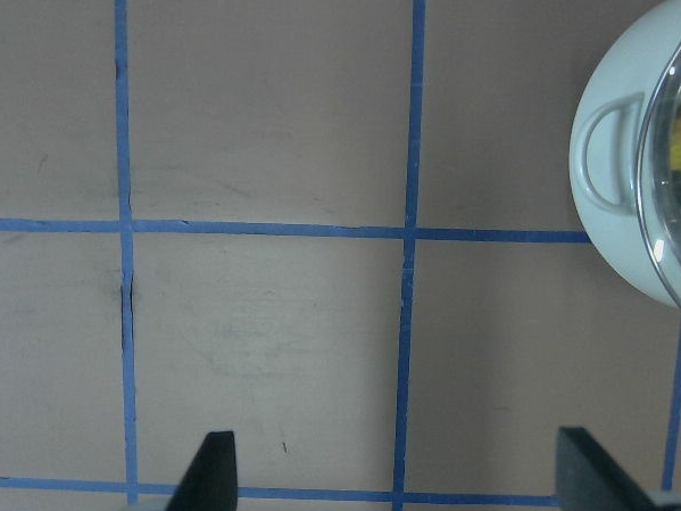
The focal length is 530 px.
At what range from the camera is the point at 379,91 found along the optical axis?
42.3 cm

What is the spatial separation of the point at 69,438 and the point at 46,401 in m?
0.040

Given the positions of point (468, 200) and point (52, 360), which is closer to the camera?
point (468, 200)

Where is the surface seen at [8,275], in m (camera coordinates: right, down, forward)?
(-0.284, 0.017, 0.455)

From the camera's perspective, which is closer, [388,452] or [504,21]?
[504,21]

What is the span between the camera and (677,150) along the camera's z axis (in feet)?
1.134

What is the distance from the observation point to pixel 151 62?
16.78 inches

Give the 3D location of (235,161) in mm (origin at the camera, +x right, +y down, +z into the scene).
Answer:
(-86, -78, 435)

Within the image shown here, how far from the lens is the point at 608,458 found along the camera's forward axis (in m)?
0.125

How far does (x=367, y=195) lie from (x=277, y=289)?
11.0cm

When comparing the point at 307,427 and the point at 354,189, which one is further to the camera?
the point at 307,427

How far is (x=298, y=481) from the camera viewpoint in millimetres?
473

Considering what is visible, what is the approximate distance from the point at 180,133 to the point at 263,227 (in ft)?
0.333

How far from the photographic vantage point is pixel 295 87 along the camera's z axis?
1.395ft

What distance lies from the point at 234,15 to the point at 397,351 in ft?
1.004

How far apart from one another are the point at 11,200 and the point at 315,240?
0.843 feet

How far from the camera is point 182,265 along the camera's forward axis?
0.449 meters

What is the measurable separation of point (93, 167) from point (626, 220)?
40.4 cm

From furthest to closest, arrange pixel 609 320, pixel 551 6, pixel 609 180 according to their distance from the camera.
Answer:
pixel 609 320, pixel 551 6, pixel 609 180

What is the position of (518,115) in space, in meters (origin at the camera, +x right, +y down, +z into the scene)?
(0.145, -0.114, 0.422)

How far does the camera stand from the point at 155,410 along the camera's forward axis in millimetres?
468

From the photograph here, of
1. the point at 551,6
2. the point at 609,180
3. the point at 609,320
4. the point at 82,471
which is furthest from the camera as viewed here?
the point at 82,471

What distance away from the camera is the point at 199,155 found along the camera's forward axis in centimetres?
43.5
